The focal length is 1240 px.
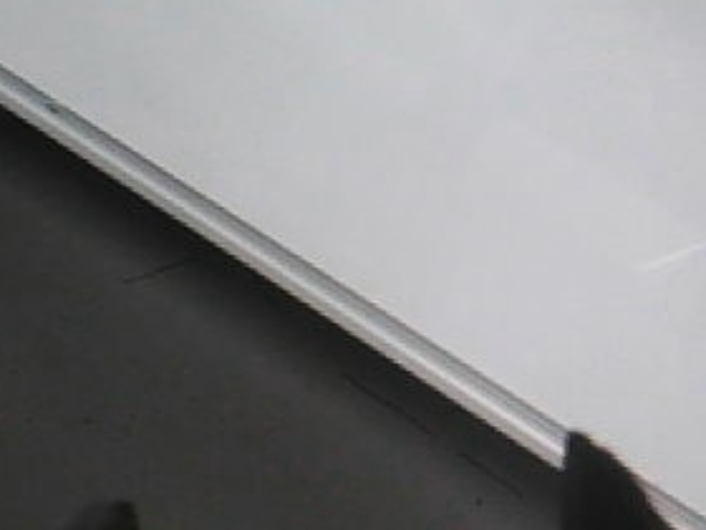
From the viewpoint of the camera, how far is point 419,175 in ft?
1.518

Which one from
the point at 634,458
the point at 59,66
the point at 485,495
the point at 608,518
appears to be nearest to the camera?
the point at 608,518

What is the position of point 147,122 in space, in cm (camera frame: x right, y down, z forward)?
(-8.6, -6.0, 51.9)

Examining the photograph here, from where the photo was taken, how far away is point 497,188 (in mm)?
448

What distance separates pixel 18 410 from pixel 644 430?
2.896 feet

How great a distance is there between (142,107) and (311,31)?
0.093 meters

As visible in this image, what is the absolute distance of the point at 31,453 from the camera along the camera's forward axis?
1.204m

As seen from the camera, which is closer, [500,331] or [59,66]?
[500,331]

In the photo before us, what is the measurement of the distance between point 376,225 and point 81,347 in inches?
32.43

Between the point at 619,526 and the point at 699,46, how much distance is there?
1.033 ft

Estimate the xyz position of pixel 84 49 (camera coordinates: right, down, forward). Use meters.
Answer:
(-0.113, -0.091, 0.519)

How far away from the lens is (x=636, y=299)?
17.29 inches

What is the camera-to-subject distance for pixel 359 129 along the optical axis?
468 millimetres

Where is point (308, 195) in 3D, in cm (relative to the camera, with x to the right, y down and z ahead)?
(-1.8, -2.8, 49.2)

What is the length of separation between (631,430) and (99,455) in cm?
82.7

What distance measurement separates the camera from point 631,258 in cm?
43.3

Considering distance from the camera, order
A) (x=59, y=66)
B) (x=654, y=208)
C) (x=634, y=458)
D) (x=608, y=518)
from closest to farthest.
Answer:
1. (x=608, y=518)
2. (x=654, y=208)
3. (x=634, y=458)
4. (x=59, y=66)

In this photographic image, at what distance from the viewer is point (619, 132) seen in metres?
0.416

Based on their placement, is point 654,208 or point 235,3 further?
point 235,3

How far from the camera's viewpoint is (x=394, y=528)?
1.166m

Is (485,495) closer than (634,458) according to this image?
No

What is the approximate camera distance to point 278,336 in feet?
4.093

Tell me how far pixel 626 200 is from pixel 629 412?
84 mm
